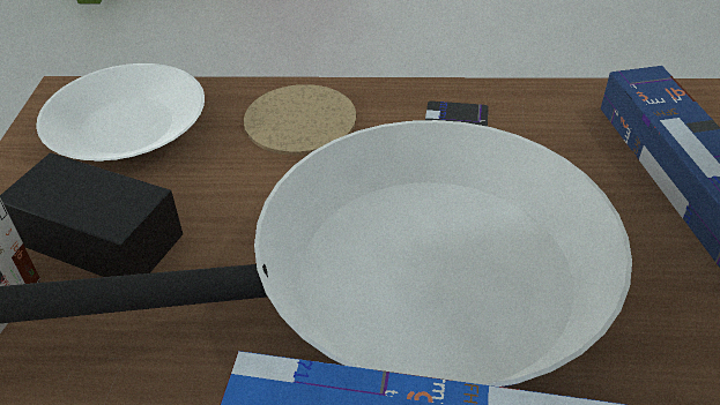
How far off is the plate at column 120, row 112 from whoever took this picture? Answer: Approx. 63.8 cm
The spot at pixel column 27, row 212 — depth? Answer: Approx. 48.2 cm
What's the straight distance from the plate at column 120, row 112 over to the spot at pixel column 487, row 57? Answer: Approx. 171.0 cm
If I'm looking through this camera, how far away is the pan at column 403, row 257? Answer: Approx. 50.2 cm
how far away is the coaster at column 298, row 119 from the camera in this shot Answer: Approx. 62.4 cm
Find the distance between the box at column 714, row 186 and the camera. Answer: Approx. 49.8 cm
